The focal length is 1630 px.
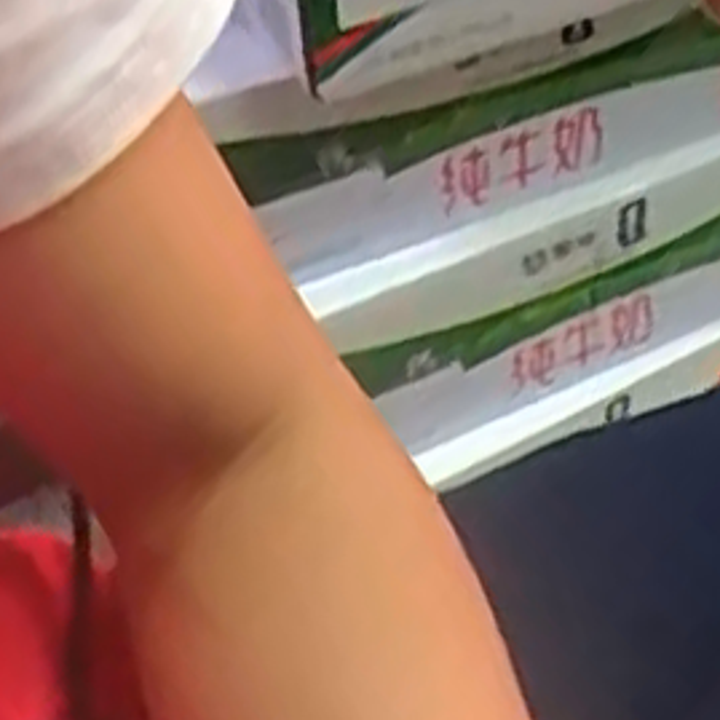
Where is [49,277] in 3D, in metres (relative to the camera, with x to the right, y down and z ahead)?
(-0.070, -0.019, 0.370)

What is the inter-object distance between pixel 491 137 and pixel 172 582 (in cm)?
39.1

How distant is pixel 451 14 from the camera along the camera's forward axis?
2.093 feet

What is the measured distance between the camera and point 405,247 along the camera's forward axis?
0.73 m

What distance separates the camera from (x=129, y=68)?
32.1cm

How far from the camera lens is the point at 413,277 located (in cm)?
75.2

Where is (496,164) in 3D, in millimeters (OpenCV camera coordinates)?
(62, -89, 744)

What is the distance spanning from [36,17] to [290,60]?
13.01 inches

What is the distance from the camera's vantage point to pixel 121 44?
31.8cm

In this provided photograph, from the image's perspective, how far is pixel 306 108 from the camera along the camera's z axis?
0.64m

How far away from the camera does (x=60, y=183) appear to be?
31.8cm

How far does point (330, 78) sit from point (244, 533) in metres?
0.29

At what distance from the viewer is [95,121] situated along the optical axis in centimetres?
32.0

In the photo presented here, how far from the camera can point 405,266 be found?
743 mm

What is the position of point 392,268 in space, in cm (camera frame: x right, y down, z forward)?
(1.5, -4.1, 74.4)
